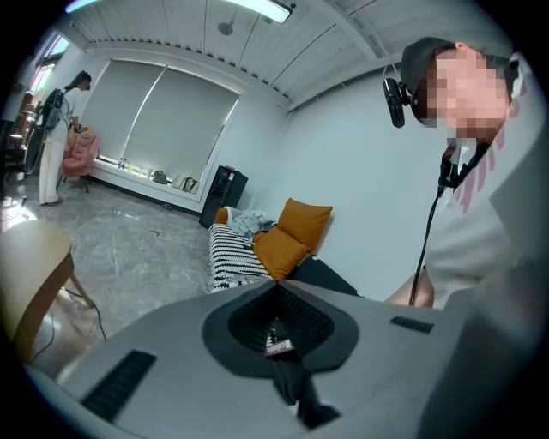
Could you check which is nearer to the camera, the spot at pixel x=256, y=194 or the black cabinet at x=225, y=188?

The black cabinet at x=225, y=188 is nearer the lens.

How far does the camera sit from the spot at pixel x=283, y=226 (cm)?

Around 117 centimetres.

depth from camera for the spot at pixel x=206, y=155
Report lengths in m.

2.06 metres from the camera.

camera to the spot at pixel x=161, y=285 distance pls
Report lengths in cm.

It's roughly 75 centimetres from the lens.

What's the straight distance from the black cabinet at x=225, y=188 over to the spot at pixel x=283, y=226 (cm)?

The distance is about 119 centimetres.

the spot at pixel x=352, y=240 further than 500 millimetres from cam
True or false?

True.

